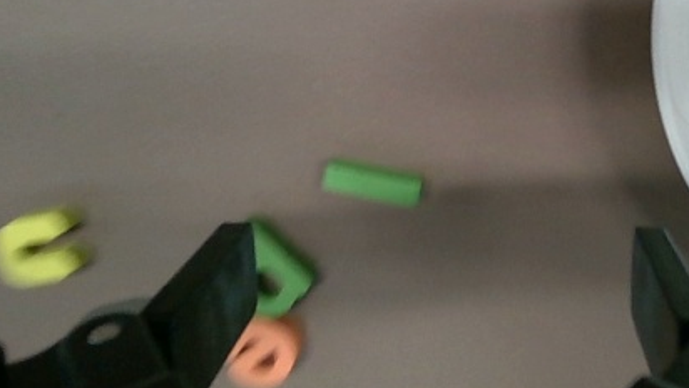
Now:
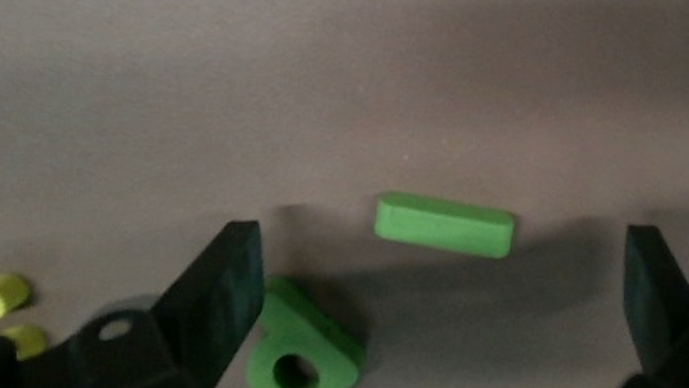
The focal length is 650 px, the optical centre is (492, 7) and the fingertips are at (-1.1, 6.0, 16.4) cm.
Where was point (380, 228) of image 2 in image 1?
[326, 184]
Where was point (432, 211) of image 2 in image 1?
[364, 173]
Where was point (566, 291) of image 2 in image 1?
[457, 233]
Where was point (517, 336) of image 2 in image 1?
[422, 264]
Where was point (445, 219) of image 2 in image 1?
[373, 179]
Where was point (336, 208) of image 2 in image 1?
[296, 168]
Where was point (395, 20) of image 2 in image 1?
[347, 30]
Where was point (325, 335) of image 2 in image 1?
[284, 258]
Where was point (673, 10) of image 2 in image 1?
[538, 33]
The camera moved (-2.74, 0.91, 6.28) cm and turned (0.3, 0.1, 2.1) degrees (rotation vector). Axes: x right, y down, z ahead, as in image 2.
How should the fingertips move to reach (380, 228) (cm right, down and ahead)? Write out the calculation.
In image 1: (326, 184)
Lens distortion: small
Without the rotation = (326, 184) rotated by (-0.3, -0.1, -2.1) degrees = (331, 194)
Shift in x = 331 - 380 = -49 px
Pixels from centre = 331 - 492 = -161 px
Depth = (focal length · move right - pixels from centre · move ahead) / shift = (650 · (-2.74) - (-161) · 6.28) / (-49) = (-1781 - (-1011.08)) / (-49) = -769.92 / (-49) = 15.7 cm
Right of the camera = (x - centre x) · depth / focal length = (380 - 492) · 15.7 / 650 = -2.7 cm
Down from the camera = (y - centre y) · depth / focal length = (228 - 7) · 15.7 / 650 = 5.3 cm
Offset = (right, down, depth) - fingertips = (-2.7, 5.3, 15.7) - (-1.1, 6.0, 16.4) = (-1.6, -0.7, -0.7) cm
If I closed now, would that point be between the fingertips? yes
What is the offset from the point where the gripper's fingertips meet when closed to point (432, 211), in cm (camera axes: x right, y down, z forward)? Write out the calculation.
In image 1: (364, 173)
Lens distortion: small
Without the rotation = (364, 173) rotated by (-0.3, -0.1, -2.1) degrees = (369, 181)
Shift in x = 369 - 432 = -63 px
Pixels from centre = 369 - 492 = -123 px
Depth = (focal length · move right - pixels from centre · move ahead) / shift = (650 · (-2.74) - (-123) · 6.28) / (-63) = (-1781 - (-772.44)) / (-63) = -1008.56 / (-63) = 16.0 cm
Right of the camera = (x - centre x) · depth / focal length = (432 - 492) · 16.0 / 650 = -1.5 cm
Down from the camera = (y - centre y) · depth / focal length = (211 - 7) · 16.0 / 650 = 5.0 cm
Offset = (right, down, depth) - fingertips = (-1.5, 5.0, 16.0) - (-1.1, 6.0, 16.4) = (-0.4, -1.0, -0.4) cm
If I closed now, would that point be between the fingertips? yes
